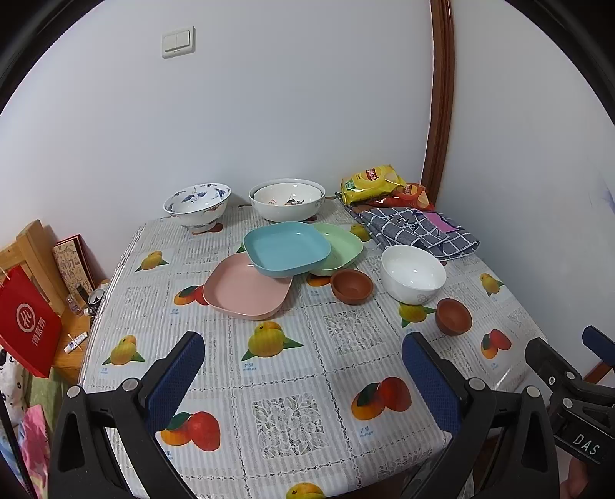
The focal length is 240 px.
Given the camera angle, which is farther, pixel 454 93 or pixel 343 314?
pixel 454 93

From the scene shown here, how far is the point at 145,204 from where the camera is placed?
1.948 ft

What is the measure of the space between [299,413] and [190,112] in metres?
0.708

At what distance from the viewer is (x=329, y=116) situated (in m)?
0.585

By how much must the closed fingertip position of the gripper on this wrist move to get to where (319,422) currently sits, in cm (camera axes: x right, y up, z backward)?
(1.9, -15.1, -11.0)

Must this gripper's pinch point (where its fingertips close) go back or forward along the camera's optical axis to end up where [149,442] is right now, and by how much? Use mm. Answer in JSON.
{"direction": "back", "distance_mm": 90}

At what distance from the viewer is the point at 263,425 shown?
0.234 metres

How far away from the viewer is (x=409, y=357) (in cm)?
10.2

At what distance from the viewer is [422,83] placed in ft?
1.777

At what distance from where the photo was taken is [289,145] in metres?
0.617

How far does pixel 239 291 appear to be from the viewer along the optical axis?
0.400 metres

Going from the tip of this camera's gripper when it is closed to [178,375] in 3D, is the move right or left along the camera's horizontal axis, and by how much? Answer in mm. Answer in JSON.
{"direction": "left", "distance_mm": 51}

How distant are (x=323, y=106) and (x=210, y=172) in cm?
37.8

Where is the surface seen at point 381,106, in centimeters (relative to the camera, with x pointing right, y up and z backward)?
(24.4, 50.4, -58.6)

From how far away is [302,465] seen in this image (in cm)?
19.7

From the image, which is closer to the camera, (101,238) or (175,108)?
(175,108)

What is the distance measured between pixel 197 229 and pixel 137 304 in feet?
0.834

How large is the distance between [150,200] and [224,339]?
21.11 inches

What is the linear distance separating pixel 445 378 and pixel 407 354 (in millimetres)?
34

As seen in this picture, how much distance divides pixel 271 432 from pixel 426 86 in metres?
0.988

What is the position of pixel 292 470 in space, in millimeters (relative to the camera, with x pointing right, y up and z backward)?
(-13, -227, -192)

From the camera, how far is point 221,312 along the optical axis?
35.3 centimetres

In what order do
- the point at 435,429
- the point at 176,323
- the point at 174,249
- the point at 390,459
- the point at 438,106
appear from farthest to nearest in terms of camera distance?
1. the point at 438,106
2. the point at 174,249
3. the point at 176,323
4. the point at 435,429
5. the point at 390,459

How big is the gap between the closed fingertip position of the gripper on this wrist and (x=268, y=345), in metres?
0.216

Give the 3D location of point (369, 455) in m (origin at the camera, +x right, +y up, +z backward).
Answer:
(0.076, -0.219, -0.204)

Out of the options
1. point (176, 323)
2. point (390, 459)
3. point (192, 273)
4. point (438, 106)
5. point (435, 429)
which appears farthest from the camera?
point (438, 106)

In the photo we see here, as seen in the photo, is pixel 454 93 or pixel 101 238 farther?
pixel 101 238
